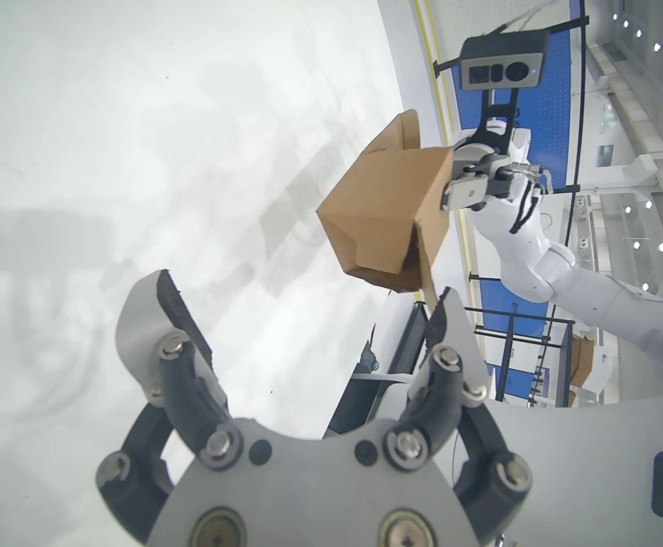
Please report the distance between the lens and the spot at pixel column 441, row 105. Tell me briefly. Answer: Looks like 242.8 cm.
What's the distance to the spot at pixel column 218, row 155 from the camera position? Tell me briefly. Answer: I'd estimate 22.1 cm.
Between the spot at pixel column 365, row 9 and the spot at pixel column 450, row 379, which is nearer the lens? Tell me briefly. Answer: The spot at pixel column 450, row 379 sits closer.
What is the depth value of the spot at pixel column 379, row 344? Tell me briefly. Answer: Depth: 186.5 cm.
So how far is the spot at pixel column 71, row 479 from the spot at pixel column 379, row 344? Tell me briefly. Answer: roughly 186.6 cm
Relative to the camera, is the spot at pixel column 576, row 95 nearer than the spot at pixel column 71, row 479? True or false? Answer: False.
